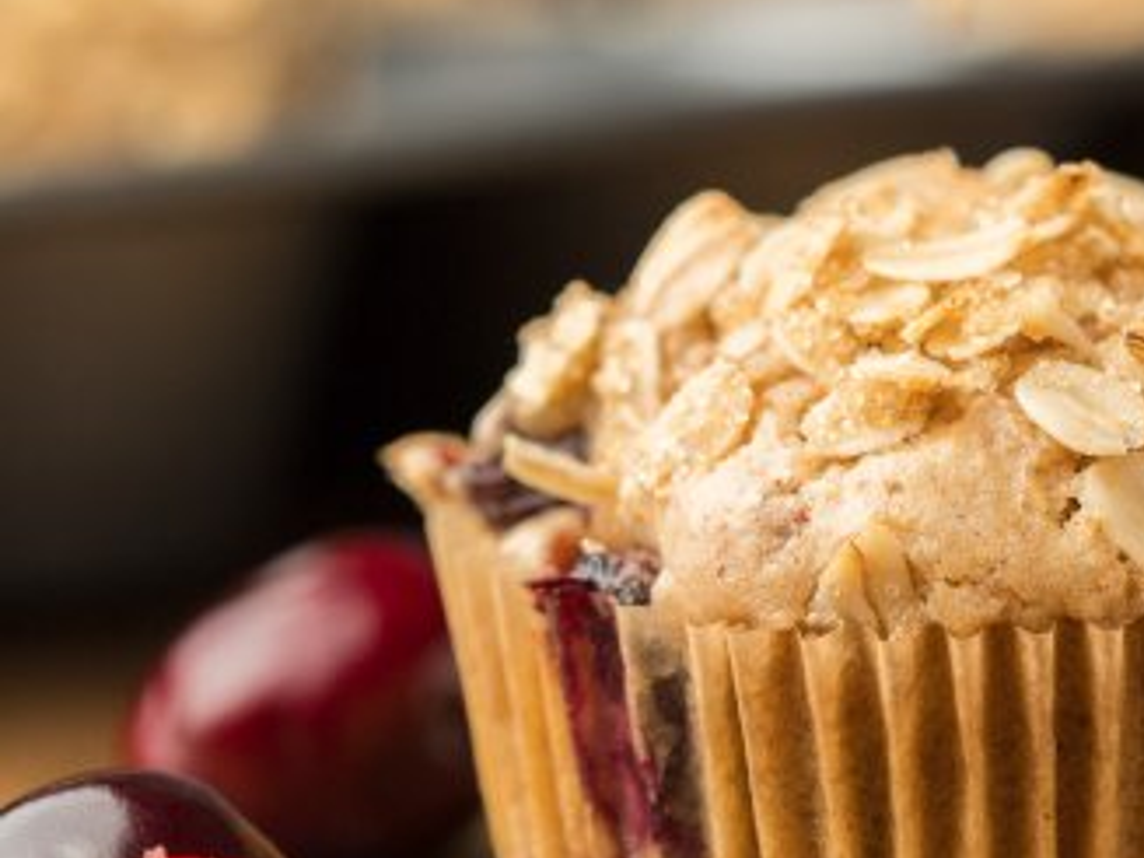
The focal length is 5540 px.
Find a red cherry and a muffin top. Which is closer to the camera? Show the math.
Red cherry: pixel (323, 709), depth ~ 36.9 cm
Muffin top: pixel (1023, 404), depth ~ 31.4 cm
Compare the depths: 31.4 < 36.9
Answer: muffin top
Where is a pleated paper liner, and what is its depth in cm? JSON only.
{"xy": [1005, 842], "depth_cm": 31.6}
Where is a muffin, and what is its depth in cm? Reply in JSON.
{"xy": [1009, 646], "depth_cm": 31.0}
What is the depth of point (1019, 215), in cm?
32.7
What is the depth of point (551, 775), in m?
0.328
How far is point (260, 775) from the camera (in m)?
0.368
